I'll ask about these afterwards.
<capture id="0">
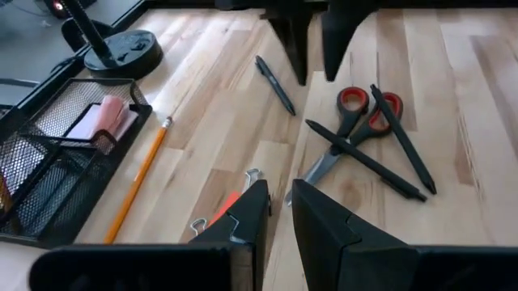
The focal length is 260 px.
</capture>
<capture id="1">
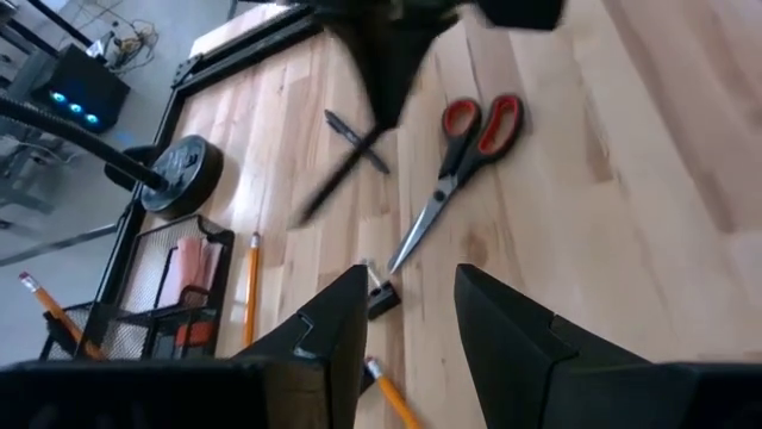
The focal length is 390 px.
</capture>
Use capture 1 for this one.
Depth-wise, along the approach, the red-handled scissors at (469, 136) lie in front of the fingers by 27.0 cm.
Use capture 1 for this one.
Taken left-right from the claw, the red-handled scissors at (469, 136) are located 7.0 cm right.
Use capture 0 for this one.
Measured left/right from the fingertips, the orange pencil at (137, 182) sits 15.1 cm left.
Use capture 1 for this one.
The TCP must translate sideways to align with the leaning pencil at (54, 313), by 29.9 cm left.
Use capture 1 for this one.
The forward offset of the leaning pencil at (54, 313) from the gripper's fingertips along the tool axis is 18.8 cm.
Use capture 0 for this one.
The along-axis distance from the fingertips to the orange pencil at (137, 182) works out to 17.0 cm.
